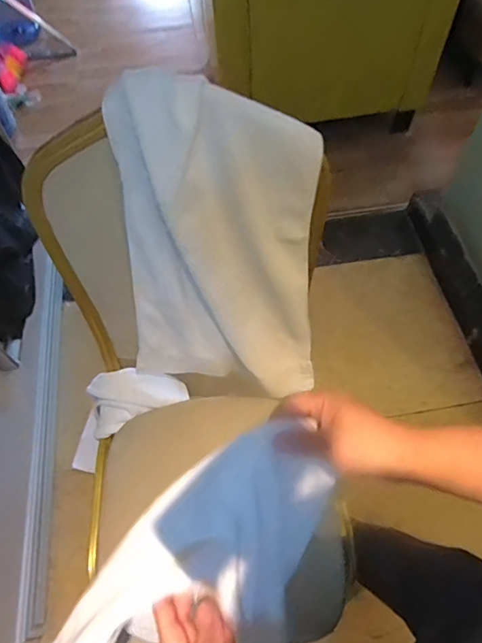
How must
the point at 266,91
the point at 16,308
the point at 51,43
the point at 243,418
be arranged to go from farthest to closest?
1. the point at 51,43
2. the point at 266,91
3. the point at 16,308
4. the point at 243,418

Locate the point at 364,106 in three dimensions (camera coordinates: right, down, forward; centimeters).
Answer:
(43.0, -75.0, 158.7)

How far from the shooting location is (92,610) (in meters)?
0.35

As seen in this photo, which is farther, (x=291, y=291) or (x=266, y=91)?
(x=266, y=91)

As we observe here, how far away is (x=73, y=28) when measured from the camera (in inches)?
92.21

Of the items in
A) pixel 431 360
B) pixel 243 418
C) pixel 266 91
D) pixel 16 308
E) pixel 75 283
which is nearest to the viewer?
pixel 75 283

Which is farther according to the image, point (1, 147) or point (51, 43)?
point (51, 43)

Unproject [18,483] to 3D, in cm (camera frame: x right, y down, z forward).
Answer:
(-50.2, 36.6, 102.8)

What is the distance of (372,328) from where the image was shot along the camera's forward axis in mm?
1348

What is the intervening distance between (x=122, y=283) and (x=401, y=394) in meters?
0.89

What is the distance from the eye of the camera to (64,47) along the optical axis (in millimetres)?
2110

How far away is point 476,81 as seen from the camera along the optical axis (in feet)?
5.55

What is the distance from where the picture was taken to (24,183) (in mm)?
583

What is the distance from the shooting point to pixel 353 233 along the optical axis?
1.60m

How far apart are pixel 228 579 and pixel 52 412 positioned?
95.1cm

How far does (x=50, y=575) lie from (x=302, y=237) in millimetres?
966

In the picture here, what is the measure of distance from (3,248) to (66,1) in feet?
6.50

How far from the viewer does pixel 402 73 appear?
4.997ft

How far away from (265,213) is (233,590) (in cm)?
45.7

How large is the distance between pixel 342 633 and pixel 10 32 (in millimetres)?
2578

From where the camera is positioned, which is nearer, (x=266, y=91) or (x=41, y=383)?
(x=41, y=383)

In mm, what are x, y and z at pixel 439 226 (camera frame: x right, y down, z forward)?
(608, -291, 1384)

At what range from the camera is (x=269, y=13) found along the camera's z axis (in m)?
1.35
